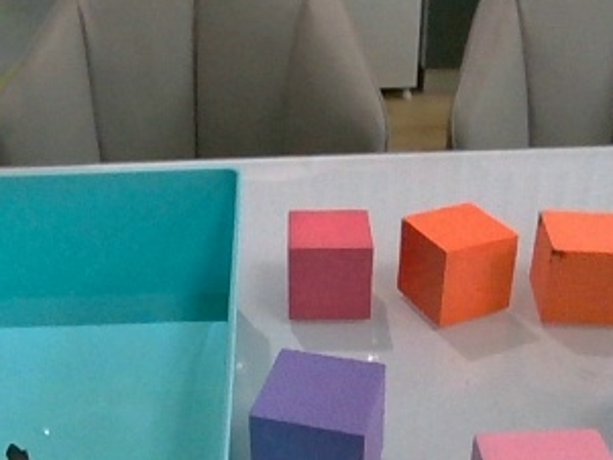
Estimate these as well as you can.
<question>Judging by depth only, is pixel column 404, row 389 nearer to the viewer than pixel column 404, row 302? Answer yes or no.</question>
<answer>Yes</answer>
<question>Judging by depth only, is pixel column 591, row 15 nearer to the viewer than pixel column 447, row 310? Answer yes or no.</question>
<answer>No</answer>
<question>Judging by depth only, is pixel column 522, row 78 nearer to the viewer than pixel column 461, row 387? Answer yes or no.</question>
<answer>No</answer>
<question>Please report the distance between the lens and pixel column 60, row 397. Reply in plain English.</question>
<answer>51.0 cm, roughly.</answer>
